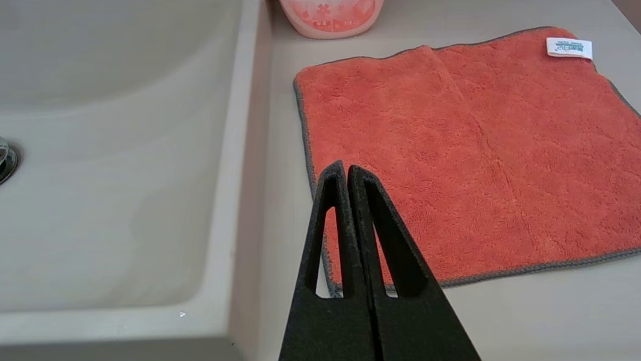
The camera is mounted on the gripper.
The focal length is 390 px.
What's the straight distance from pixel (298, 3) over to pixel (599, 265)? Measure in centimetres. 30.8 cm
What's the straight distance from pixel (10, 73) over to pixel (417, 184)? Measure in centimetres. 43.7 cm
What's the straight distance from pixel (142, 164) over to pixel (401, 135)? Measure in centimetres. 23.0 cm
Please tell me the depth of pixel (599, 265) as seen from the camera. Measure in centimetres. 24.5 cm
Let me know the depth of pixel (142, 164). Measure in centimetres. 35.0 cm
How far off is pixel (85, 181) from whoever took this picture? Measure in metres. 0.353 m
